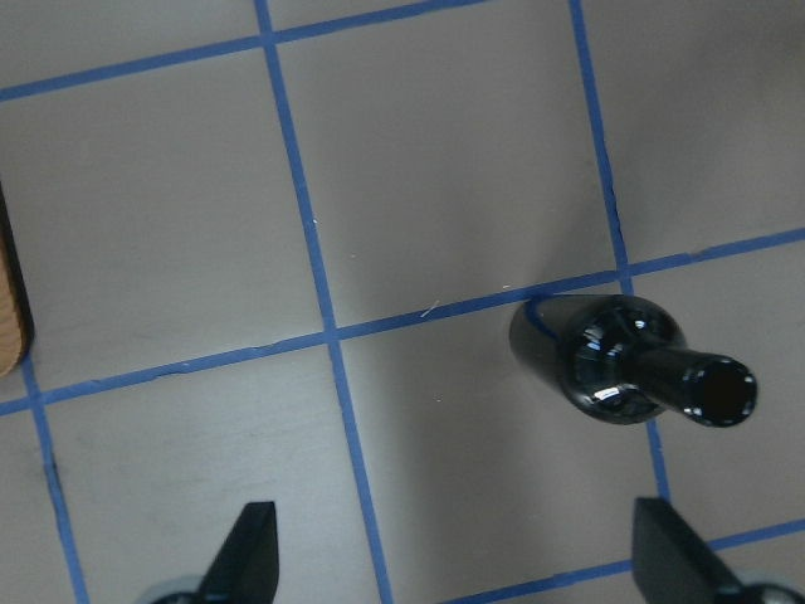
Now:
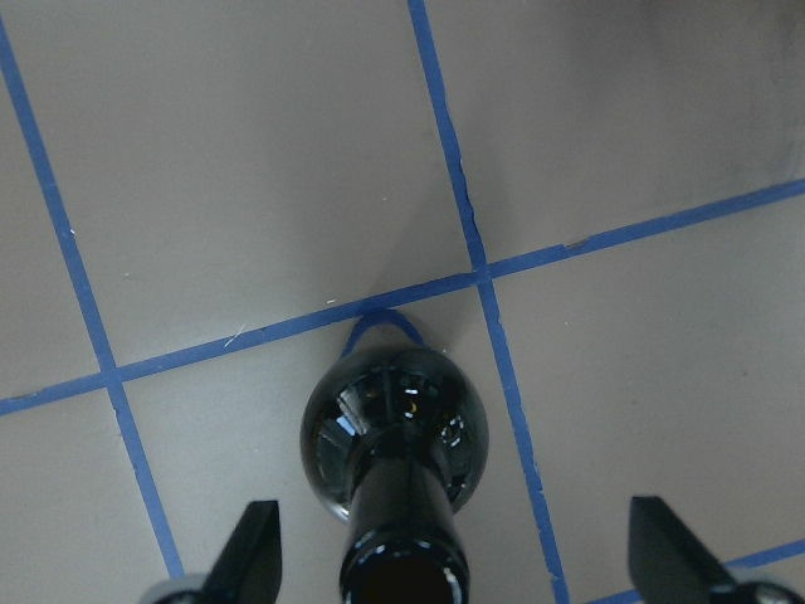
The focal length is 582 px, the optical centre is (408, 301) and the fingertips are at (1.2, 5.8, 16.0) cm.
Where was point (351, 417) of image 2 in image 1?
[598, 342]
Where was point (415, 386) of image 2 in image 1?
[641, 318]
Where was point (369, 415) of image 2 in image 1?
[614, 338]
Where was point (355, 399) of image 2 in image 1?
[599, 331]
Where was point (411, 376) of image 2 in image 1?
[636, 312]
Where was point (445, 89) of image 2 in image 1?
[604, 129]
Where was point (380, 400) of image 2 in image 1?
[618, 328]
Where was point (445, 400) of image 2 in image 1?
[664, 328]
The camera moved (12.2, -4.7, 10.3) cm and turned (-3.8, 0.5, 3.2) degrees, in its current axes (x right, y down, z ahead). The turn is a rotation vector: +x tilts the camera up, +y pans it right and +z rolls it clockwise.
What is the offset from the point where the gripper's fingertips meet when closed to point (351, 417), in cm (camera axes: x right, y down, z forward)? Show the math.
Match in image 1: (598, 342)
Lens distortion: small
With the camera's turn undone = (598, 342) rotated by (3.8, -0.5, -3.2) degrees = (593, 293)
Parallax in x = 593 − 351 = 242 px
Pixels from centre = 593 − 408 = 185 px
Depth = (focal length × move right − pixels from centre × move ahead) ÷ parallax = (582 × 12.2 − 185 × 10.3) ÷ 242 = (7100.4 − 1905.5) ÷ 242 = 5194.9 ÷ 242 = 21.5 cm
Right of the camera = (x − centre x) × depth ÷ focal length = (351 − 408) × 21.5 ÷ 582 = -2.1 cm
Down from the camera = (y − centre y) × depth ÷ focal length = (417 − 301) × 21.5 ÷ 582 = 4.3 cm
From the fingertips = (right, down, depth) − fingertips = (-2.1, 4.3, 21.5) − (1.2, 5.8, 16.0) = (-3.3, -1.5, 5.5) cm
If I closed now, would that point be between the fingertips? no
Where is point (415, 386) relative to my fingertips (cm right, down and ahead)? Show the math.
Match in image 1: (641, 318)
Lens distortion: small
With the camera's turn undone = (641, 318) rotated by (3.8, -0.5, -3.2) degrees = (635, 267)
Parallax in x = 635 − 415 = 220 px
Pixels from centre = 635 − 408 = 227 px
Depth = (focal length × move right − pixels from centre × move ahead) ÷ parallax = (582 × 12.2 − 227 × 10.3) ÷ 220 = (7100.4 − 2338.1) ÷ 220 = 4762.3 ÷ 220 = 21.6 cm
Right of the camera = (x − centre x) × depth ÷ focal length = (415 − 408) × 21.6 ÷ 582 = 0.3 cm
Down from the camera = (y − centre y) × depth ÷ focal length = (386 − 301) × 21.6 ÷ 582 = 3.2 cm
From the fingertips = (right, down, depth) − fingertips = (0.3, 3.2, 21.6) − (1.2, 5.8, 16.0) = (-0.9, -2.6, 5.6) cm
If I closed now, would that point be between the fingertips? no
